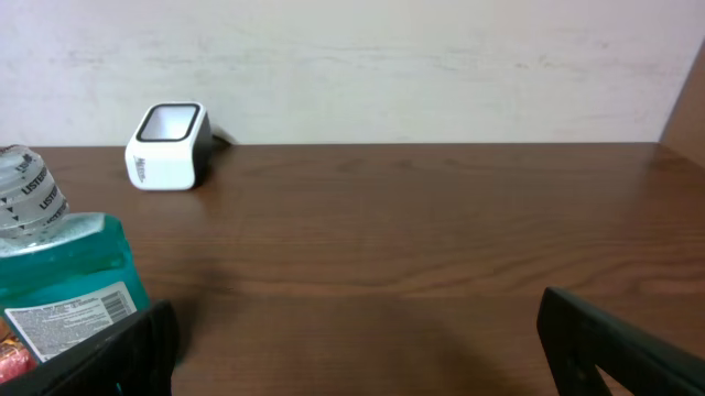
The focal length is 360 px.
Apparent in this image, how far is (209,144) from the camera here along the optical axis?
535 mm

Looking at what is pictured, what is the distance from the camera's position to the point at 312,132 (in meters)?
0.594

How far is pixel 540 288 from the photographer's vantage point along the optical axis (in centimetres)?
32.0

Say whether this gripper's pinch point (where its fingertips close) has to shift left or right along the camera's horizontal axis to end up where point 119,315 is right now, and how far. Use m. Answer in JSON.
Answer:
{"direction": "left", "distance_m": 0.135}

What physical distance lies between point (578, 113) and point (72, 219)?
26.00 inches

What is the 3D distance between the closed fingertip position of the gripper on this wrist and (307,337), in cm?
20.2

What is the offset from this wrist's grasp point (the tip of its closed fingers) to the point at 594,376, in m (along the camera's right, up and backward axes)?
(0.056, -0.006, 0.014)

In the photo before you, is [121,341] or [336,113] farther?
[336,113]

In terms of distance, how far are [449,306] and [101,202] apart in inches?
17.06

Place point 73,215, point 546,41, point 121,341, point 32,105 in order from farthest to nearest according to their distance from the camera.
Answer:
1. point 32,105
2. point 546,41
3. point 73,215
4. point 121,341

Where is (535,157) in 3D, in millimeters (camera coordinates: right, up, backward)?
(289, 60, -552)

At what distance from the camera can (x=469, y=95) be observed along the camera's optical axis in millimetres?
558

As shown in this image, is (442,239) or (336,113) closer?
(442,239)

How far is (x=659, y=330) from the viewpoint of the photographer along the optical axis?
0.920 feet

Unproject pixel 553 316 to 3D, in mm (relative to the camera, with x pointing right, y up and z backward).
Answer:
(51, -30, -89)

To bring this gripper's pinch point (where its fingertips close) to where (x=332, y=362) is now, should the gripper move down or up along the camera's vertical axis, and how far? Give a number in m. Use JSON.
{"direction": "down", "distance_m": 0.087}

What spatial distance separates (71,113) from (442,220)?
612 millimetres

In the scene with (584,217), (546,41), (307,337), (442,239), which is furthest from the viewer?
(546,41)

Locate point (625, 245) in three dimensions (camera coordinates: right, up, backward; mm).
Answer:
(288, -52, -369)

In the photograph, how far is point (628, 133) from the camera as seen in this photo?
58.8 centimetres

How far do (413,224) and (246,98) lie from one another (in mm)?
342

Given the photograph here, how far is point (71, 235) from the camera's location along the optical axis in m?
0.181

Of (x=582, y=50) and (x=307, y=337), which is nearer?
(x=307, y=337)

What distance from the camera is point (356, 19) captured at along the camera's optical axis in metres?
0.505

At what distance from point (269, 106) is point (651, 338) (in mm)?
564

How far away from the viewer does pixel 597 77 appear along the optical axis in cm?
54.2

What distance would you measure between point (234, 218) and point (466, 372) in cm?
29.1
